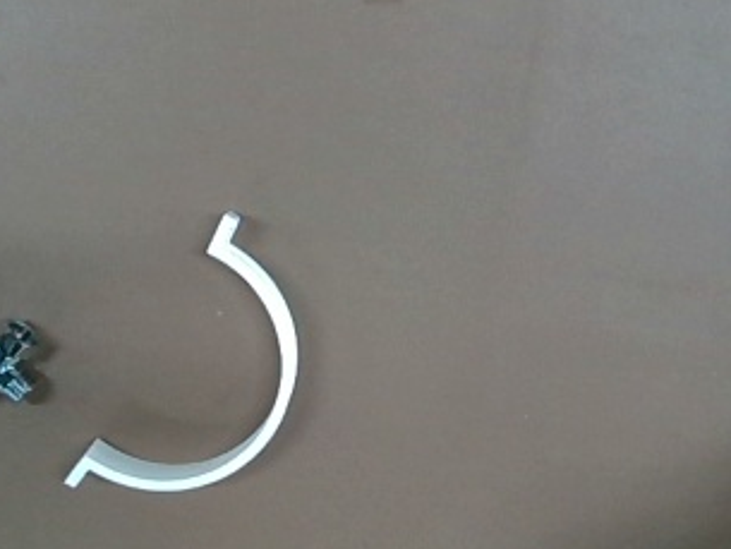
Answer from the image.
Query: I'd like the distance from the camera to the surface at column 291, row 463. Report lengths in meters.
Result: 0.586 m
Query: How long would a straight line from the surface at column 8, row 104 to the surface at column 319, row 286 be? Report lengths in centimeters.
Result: 21.7 cm
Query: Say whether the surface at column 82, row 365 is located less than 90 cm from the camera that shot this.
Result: Yep
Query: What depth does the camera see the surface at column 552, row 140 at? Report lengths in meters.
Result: 0.552 m
